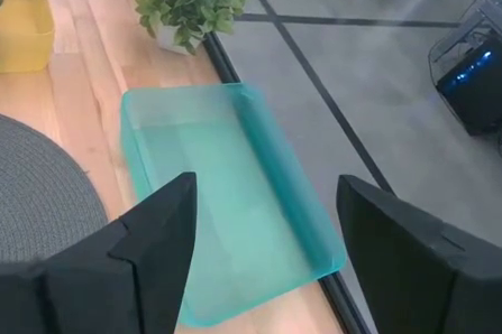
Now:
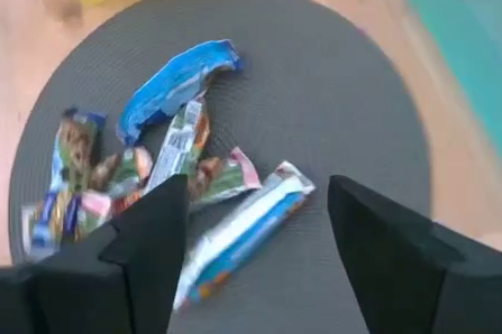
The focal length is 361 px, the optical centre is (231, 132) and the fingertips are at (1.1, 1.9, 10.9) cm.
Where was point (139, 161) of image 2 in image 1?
out of view
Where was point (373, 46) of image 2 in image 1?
[91, 188]
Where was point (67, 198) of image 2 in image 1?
out of view
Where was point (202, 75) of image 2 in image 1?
out of view
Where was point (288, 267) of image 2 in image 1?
out of view
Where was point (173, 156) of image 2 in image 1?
out of view
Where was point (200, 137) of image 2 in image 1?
out of view
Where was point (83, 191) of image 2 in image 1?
out of view
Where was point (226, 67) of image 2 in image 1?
out of view
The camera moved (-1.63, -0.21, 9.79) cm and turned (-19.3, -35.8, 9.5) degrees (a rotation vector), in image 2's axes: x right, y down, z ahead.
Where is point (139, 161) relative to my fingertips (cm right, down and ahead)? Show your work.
Same point in image 1: out of view, so can't triangulate
Estimated depth ≈ 30.4 cm
Right of the camera = (x - centre x) · depth / focal length = (139 - 231) · 30.4 / 361 = -7.7 cm
Down from the camera = (y - centre y) · depth / focal length = (161 - 132) · 30.4 / 361 = 2.4 cm
Offset = (right, down, depth) - fingertips = (-7.7, 2.4, 30.4) - (1.1, 1.9, 10.9) = (-8.8, 0.5, 19.5) cm
Between the fingers? no
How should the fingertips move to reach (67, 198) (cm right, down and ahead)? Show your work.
Same point in image 1: out of view, so can't triangulate
Estimated depth ≈ 28.7 cm
Right of the camera = (x - centre x) · depth / focal length = (67 - 231) · 28.7 / 361 = -13.0 cm
Down from the camera = (y - centre y) · depth / focal length = (198 - 132) · 28.7 / 361 = 5.2 cm
Offset = (right, down, depth) - fingertips = (-13.0, 5.2, 28.7) - (1.1, 1.9, 10.9) = (-14.1, 3.3, 17.8) cm
Between the fingers? no
